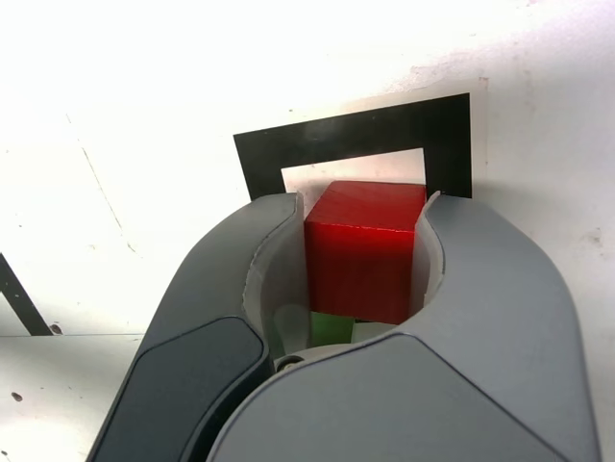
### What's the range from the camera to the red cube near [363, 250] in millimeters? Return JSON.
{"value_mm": 122}

